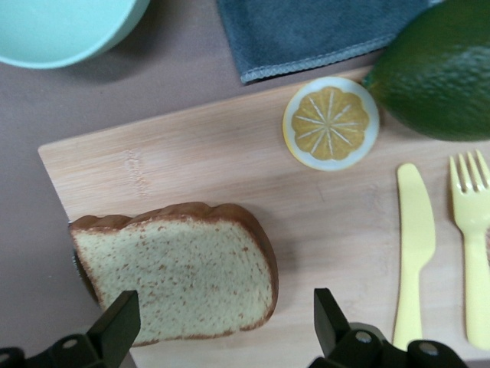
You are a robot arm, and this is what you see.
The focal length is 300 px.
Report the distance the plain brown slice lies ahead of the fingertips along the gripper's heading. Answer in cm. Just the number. 6
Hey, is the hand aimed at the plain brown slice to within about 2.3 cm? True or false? False.
